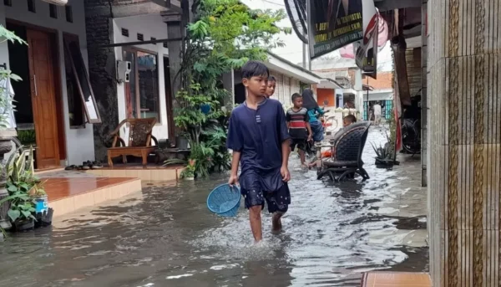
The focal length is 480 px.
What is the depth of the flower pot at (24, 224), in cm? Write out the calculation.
Edge pixels: (13, 226), (35, 223)
Physical span ≈ 25.0 cm
Span in the image = √((35 − 13)² + (226 − 223)²) = 22 px
Depth = focal length × physical span / span in the image = 480 × 25.0 / 22 = 545.5 cm
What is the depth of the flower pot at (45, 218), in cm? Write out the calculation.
Edge pixels: (48, 207), (47, 225)
Physical span ≈ 21.4 cm
Span in the image = √((48 − 47)² + (225 − 207)²) = 18 px
Depth = focal length × physical span / span in the image = 480 × 21.4 / 18 = 570.7 cm
